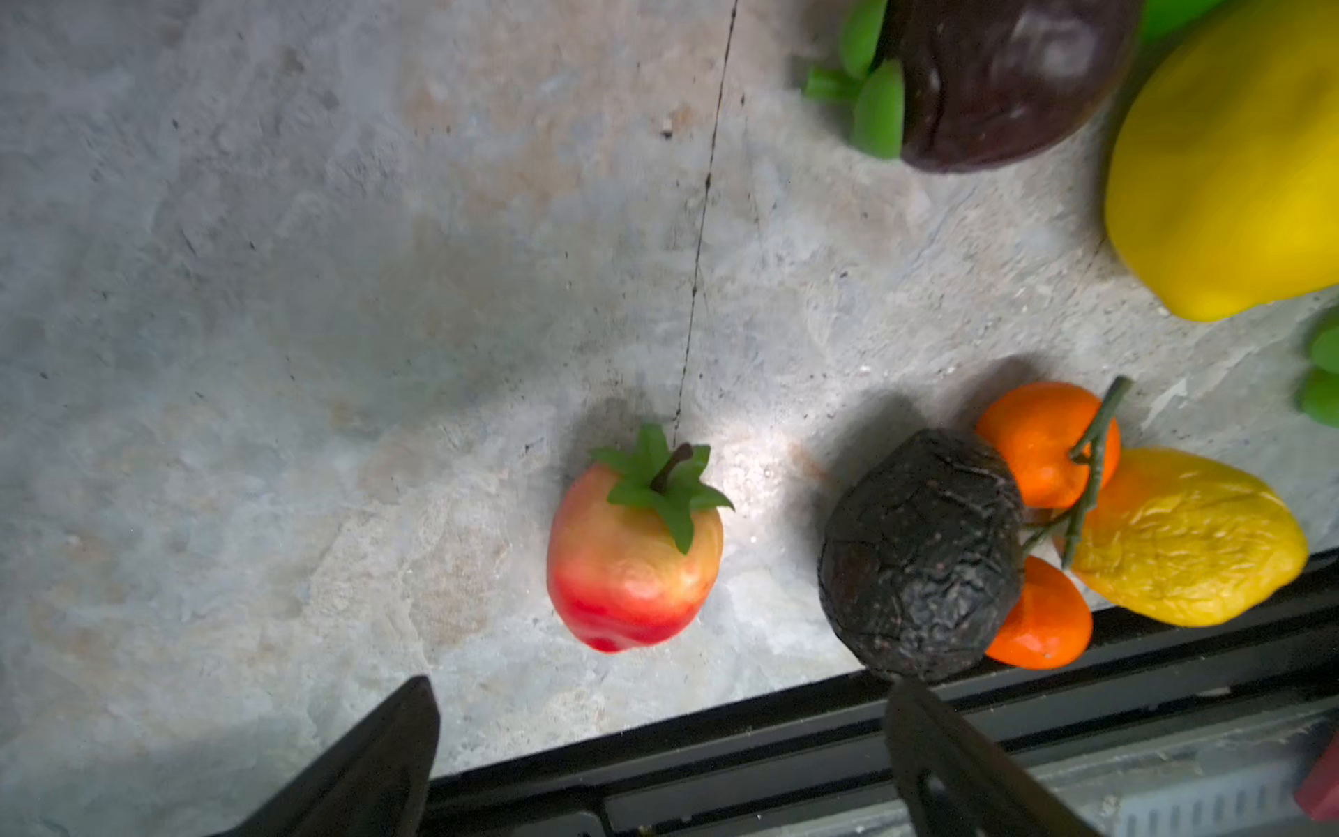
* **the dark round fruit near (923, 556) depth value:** 0.141 meters.
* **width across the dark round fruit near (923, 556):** 0.071 meters.
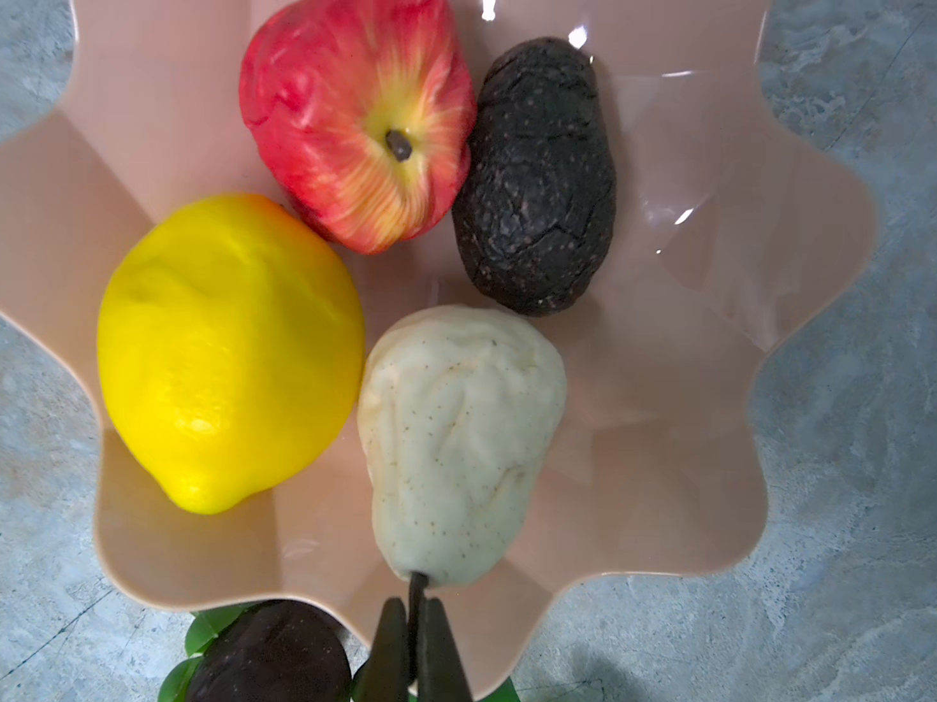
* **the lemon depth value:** 0.101 meters.
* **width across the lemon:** 0.070 meters.
